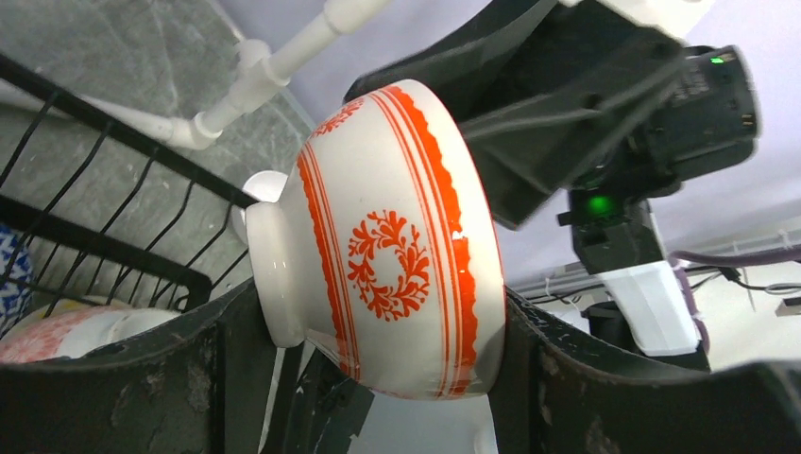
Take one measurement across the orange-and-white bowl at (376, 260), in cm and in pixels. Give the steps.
Physical span ≈ 6.7 cm
Edge pixels: (255, 278), (493, 225)
Span in pixels = sqrt((493 - 255)^2 + (278 - 225)^2) = 244 px
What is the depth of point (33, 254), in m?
0.357
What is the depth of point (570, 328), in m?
0.093
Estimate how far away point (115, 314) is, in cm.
16.7
